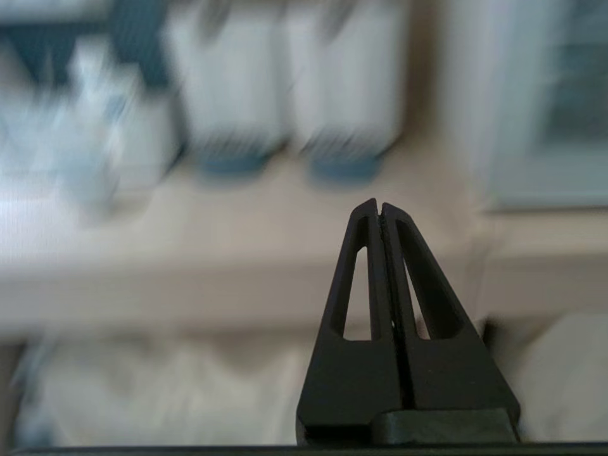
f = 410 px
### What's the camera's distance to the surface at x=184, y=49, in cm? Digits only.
70.2

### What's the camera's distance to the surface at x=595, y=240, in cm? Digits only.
45.5

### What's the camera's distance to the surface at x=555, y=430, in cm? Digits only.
71.5

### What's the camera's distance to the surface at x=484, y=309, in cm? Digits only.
50.7

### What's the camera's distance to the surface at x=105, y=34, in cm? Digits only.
76.1

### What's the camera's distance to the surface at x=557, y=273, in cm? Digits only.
46.5

